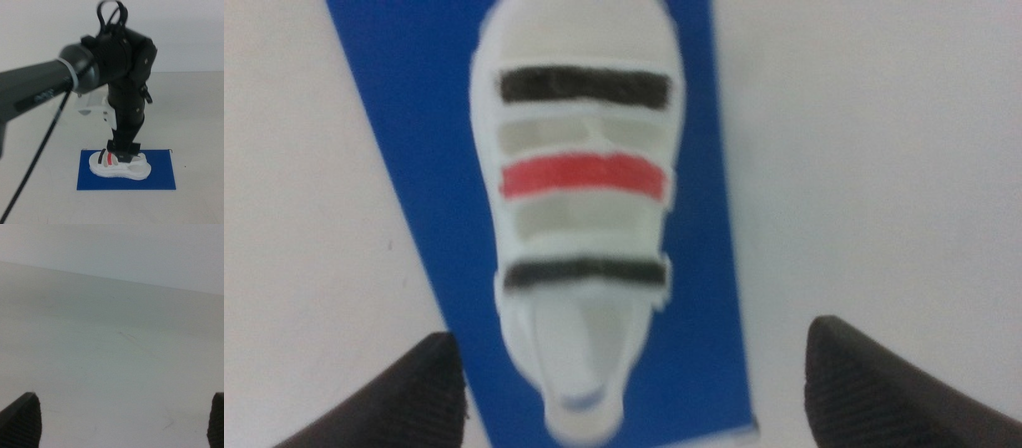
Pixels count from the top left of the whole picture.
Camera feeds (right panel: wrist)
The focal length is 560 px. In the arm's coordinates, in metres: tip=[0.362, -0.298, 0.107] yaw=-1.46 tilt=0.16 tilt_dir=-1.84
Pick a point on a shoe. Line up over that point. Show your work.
Shoe: at (583, 198)
Spot straight below the gripper: (632, 316)
Gap right in the image ≈ -0.009 m
Gap up in the image ≈ 0.032 m
Image right, in the arm's axes = (cos(yaw), sin(yaw)) = (cos(-1.46), sin(-1.46)) = (0.111, -0.994)
Image up, in the arm's axes = (-sin(yaw), cos(yaw)) = (0.994, 0.111)
Move = gap right × image right + gap up × image up = -0.009 × (0.111, -0.994) + 0.032 × (0.994, 0.111) = (0.031, 0.012) m
New position = tip + move = (0.362, -0.298) + (0.031, 0.012) = (0.393, -0.286) m
Length of the move = √(0.031² + 0.012²) = 0.033 m
Lined up already (within 0.02 m)? 0.033 ≥ 0.02, so no
